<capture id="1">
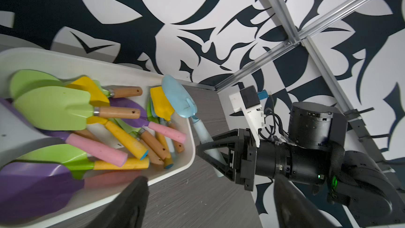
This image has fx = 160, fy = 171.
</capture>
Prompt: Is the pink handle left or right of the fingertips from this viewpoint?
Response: left

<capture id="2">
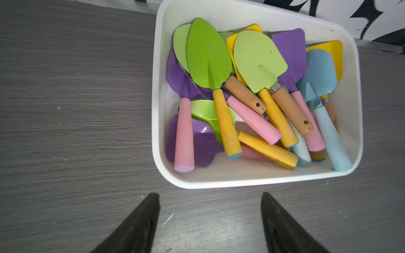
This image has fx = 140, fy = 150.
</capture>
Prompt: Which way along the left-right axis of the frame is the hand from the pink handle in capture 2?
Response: left

